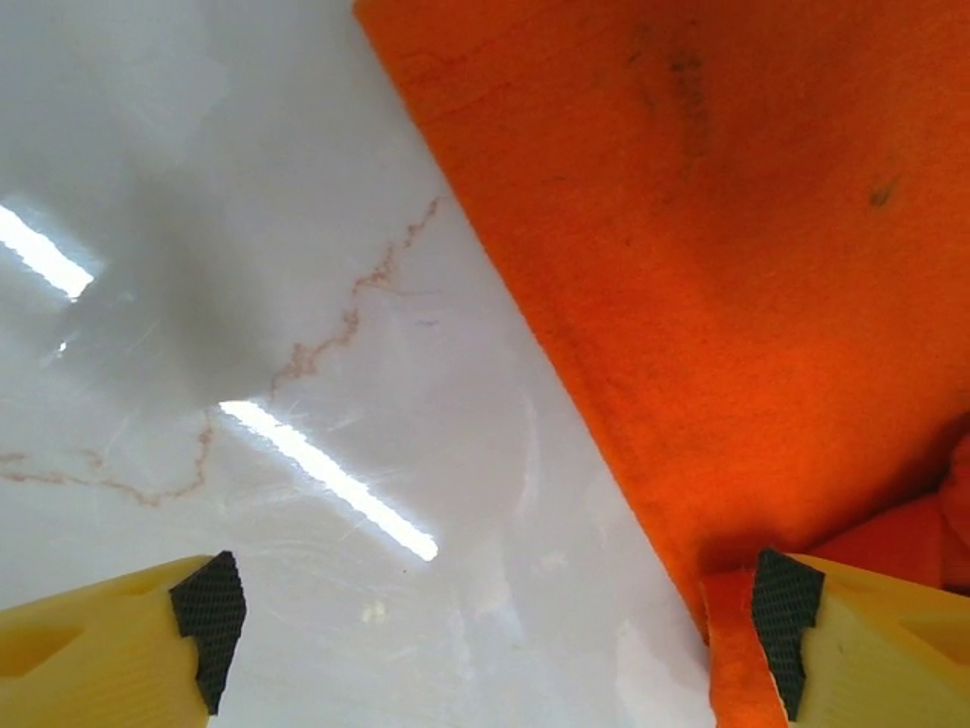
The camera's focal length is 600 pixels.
- Give me the fingertip distance to the orange t-shirt located at [728, 273]. Tell me briefly.
- 8.2 centimeters from the fingertips.
